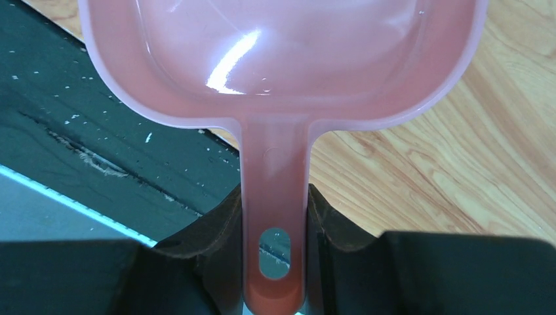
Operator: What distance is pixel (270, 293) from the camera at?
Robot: Around 112mm.
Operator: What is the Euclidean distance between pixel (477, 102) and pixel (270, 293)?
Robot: Just about 155mm.
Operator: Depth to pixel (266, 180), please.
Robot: Somewhere near 107mm.
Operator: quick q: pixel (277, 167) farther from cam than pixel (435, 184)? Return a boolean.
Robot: False
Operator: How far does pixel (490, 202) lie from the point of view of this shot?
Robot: About 203mm from the camera.
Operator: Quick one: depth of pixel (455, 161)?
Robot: That's 185mm.
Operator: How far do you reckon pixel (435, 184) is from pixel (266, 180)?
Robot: Looks like 146mm.
